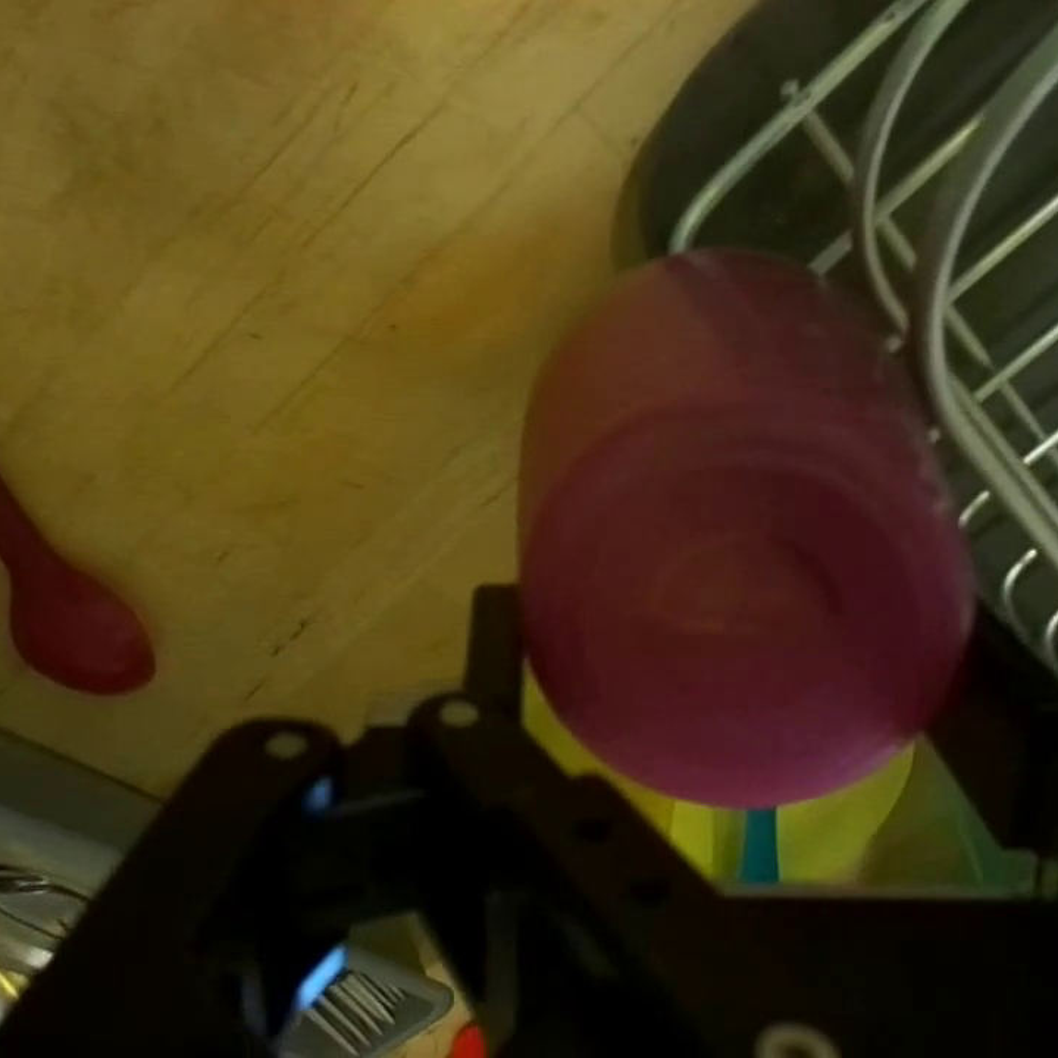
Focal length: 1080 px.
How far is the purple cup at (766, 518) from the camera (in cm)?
14.1
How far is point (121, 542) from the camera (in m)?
0.292
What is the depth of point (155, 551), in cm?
29.7
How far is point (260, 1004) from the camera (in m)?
0.097
